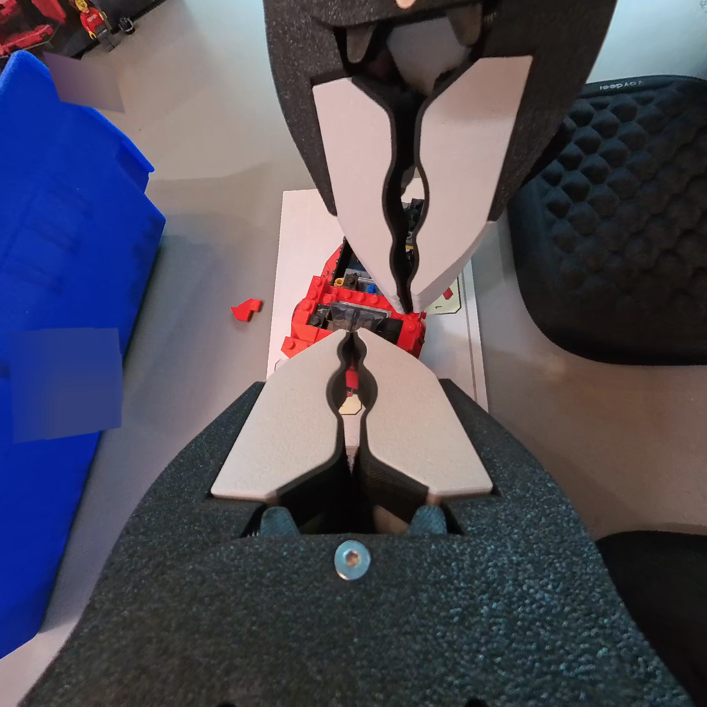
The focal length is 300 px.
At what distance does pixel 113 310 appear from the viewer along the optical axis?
188mm

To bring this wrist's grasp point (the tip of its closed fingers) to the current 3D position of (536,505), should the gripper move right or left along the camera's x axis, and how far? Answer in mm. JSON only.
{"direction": "right", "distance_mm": 38}

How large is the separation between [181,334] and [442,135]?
19.1 cm

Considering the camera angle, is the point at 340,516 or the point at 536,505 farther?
the point at 340,516

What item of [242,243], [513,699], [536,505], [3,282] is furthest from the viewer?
[242,243]

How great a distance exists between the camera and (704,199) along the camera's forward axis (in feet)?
0.50

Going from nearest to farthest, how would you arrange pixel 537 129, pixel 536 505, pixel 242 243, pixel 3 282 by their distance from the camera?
pixel 536 505 → pixel 537 129 → pixel 3 282 → pixel 242 243

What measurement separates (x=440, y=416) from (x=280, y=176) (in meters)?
0.23

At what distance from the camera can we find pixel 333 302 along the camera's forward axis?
16.0 centimetres

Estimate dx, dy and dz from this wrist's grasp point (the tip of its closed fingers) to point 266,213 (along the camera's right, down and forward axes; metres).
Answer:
(-0.065, -0.097, 0.079)

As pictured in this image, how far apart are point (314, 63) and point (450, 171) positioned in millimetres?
53

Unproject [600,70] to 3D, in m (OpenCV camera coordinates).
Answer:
(0.177, -0.202, 0.212)

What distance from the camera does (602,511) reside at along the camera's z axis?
137 millimetres

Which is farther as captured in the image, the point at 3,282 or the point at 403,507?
the point at 3,282

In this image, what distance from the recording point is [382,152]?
100mm

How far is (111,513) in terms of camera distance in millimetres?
173

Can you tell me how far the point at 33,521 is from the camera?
5.95 inches

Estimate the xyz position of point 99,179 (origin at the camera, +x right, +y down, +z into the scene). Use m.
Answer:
(-0.146, -0.100, 0.170)

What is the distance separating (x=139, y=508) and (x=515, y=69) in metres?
0.14

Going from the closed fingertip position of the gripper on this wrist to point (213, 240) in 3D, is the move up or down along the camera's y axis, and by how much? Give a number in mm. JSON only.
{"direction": "up", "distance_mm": 76}

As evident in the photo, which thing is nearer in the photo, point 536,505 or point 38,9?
point 536,505

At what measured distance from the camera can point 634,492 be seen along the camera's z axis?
137 mm

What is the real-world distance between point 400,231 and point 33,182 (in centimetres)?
17.2

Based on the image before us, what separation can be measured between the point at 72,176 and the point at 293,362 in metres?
0.17

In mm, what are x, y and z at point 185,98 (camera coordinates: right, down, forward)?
(-157, -239, 278)

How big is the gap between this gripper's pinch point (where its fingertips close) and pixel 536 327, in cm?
10.6

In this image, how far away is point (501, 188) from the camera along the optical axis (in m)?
0.09
